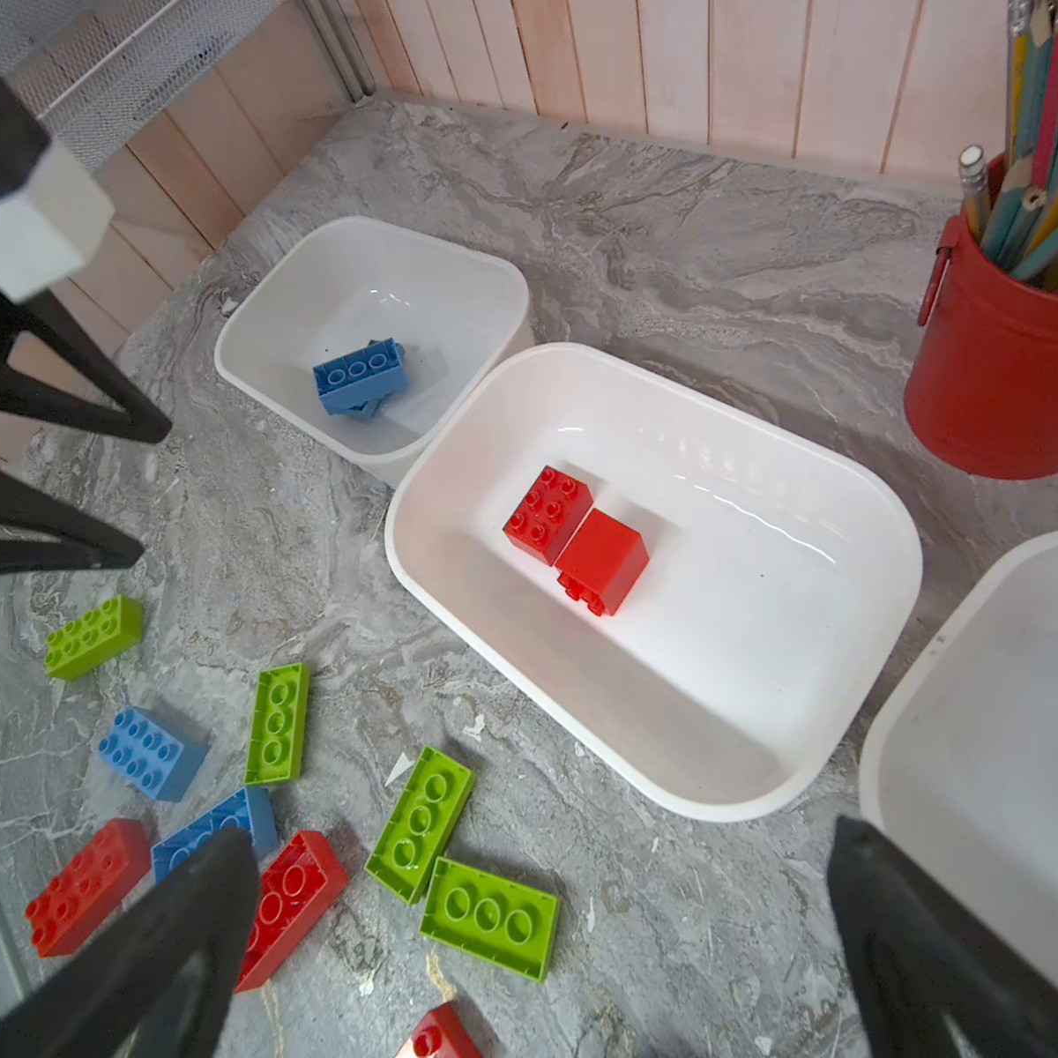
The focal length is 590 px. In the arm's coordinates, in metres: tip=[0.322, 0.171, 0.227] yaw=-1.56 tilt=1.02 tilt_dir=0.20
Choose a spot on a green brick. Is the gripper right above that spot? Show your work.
Green brick: at (441, 784)
Going straight down, the gripper lands at: (684, 884)
Gap right in the image: about -0.123 m
Gap up in the image: about 0.042 m
Image right, in the arm's axes = (cos(yaw), sin(yaw)) = (cos(-1.56), sin(-1.56)) = (0.011, -1.000)
Image up, in the arm's axes = (-sin(yaw), cos(yaw)) = (1.000, 0.011)
Move = gap right * image right + gap up * image up = -0.123 * (0.011, -1.000) + 0.042 * (1.000, 0.011) = (0.041, 0.123) m
Goal = tip + move = (0.322, 0.171) + (0.041, 0.123) = (0.363, 0.294) m
Length of the move = sqrt(0.041^2 + 0.123^2) = 0.130 m
Lined up (within 0.02 m)? 0.130 >= 0.02, so no
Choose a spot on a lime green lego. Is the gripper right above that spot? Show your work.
Lime green lego: at (282, 689)
Going straight down, the gripper lands at: (684, 884)
Gap right in the image: about -0.238 m
Gap up in the image: about 0.099 m
Image right, in the arm's axes = (cos(yaw), sin(yaw)) = (cos(-1.56), sin(-1.56)) = (0.011, -1.000)
Image up, in the arm's axes = (-sin(yaw), cos(yaw)) = (1.000, 0.011)
Move = gap right * image right + gap up * image up = -0.238 * (0.011, -1.000) + 0.099 * (1.000, 0.011) = (0.096, 0.239) m
Goal = tip + move = (0.322, 0.171) + (0.096, 0.239) = (0.418, 0.410) m
Length of the move = sqrt(0.096^2 + 0.239^2) = 0.258 m
Lined up (within 0.02 m)? 0.258 >= 0.02, so no
